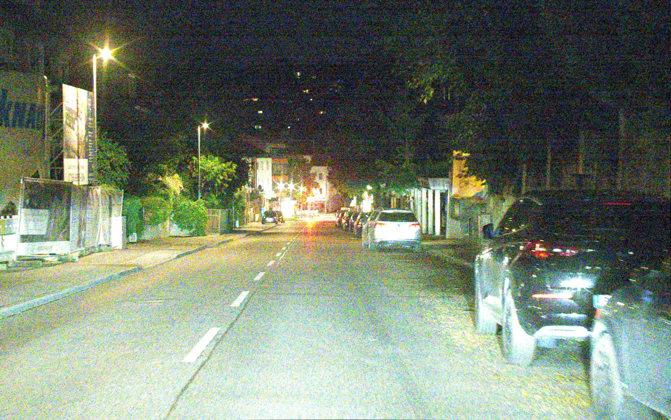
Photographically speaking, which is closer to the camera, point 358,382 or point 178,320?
point 358,382

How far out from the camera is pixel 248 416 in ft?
27.5

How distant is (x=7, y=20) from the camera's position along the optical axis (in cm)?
4683

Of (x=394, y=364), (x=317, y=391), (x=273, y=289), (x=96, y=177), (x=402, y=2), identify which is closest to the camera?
(x=317, y=391)

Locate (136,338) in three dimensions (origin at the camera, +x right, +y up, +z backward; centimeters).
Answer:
(-220, -146, -1334)

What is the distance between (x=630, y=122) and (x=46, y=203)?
43.2 ft

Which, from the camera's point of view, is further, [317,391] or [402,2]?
[402,2]

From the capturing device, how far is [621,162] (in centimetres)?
2503

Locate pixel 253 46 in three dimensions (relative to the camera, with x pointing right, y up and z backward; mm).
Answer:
(-4809, 9567, -72356)

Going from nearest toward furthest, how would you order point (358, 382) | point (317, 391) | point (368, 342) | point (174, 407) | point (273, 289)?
point (174, 407) → point (317, 391) → point (358, 382) → point (368, 342) → point (273, 289)

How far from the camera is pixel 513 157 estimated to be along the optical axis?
1435 inches

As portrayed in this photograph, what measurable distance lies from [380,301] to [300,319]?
10.4 ft

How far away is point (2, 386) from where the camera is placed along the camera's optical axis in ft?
32.5

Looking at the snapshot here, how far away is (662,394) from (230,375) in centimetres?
449

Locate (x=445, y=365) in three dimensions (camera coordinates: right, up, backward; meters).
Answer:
(1.05, -1.48, -11.21)

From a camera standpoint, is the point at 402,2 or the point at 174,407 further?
the point at 402,2

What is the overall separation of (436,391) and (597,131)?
19.3 metres

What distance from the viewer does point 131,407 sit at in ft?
28.8

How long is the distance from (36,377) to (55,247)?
60.3 ft

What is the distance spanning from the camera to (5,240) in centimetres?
2554

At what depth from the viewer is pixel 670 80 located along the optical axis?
1818 centimetres

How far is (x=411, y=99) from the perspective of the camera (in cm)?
6412

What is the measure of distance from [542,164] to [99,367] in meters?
23.1
